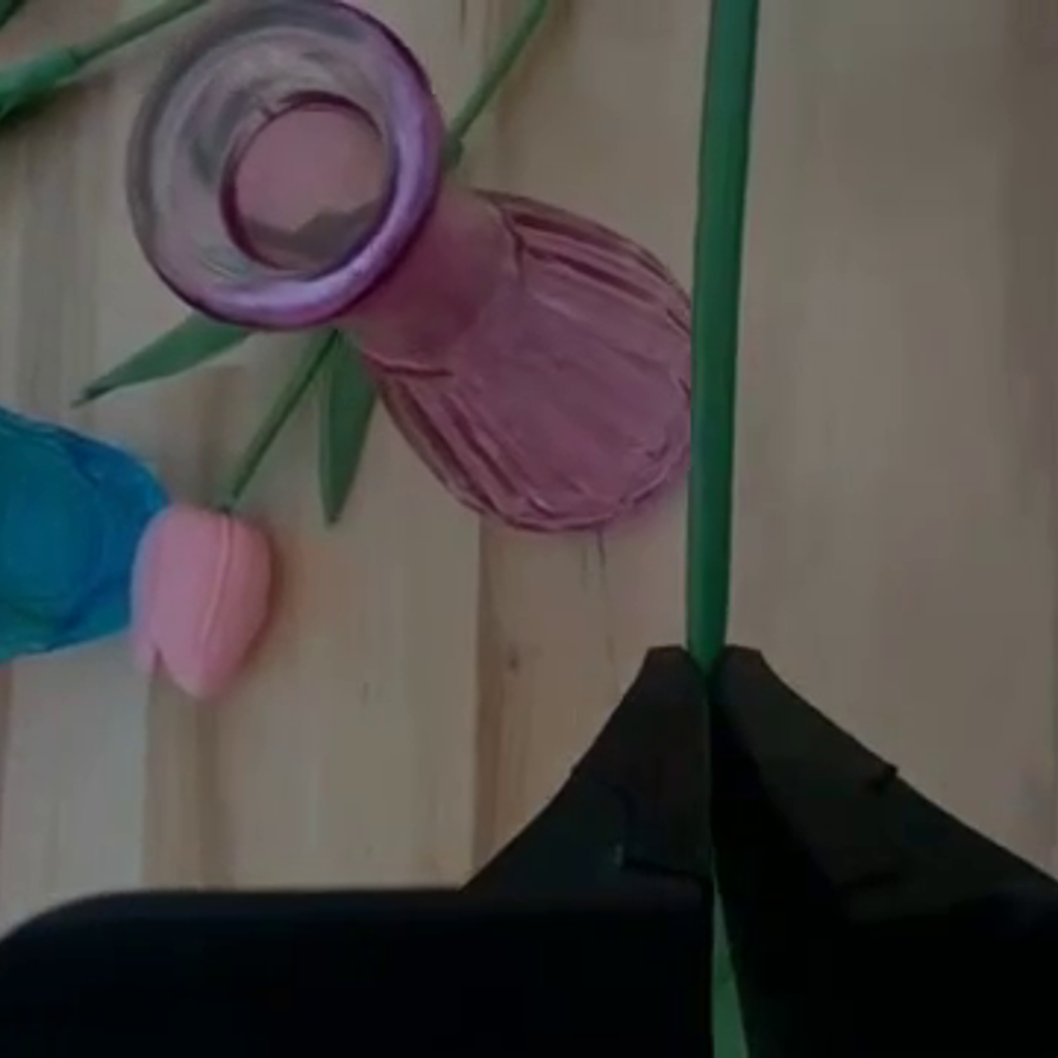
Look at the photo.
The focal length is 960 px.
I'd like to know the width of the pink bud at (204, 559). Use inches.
1.3 inches

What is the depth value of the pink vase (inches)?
4.0 inches

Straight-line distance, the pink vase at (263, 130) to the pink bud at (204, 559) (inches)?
6.1 inches

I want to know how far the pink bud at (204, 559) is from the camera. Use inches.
9.2 inches

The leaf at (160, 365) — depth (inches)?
9.7 inches

